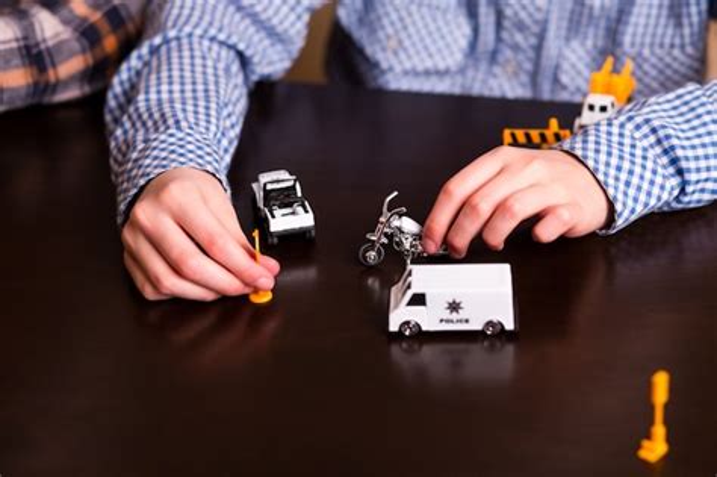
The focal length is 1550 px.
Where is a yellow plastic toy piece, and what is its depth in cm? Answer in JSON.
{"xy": [657, 427], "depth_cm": 76.1}
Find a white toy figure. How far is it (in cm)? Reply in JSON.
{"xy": [453, 299], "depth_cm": 83.6}
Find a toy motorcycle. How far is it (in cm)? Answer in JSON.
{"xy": [392, 233], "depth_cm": 93.2}
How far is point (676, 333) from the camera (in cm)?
85.0
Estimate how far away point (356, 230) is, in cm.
96.1
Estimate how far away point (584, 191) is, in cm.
95.0
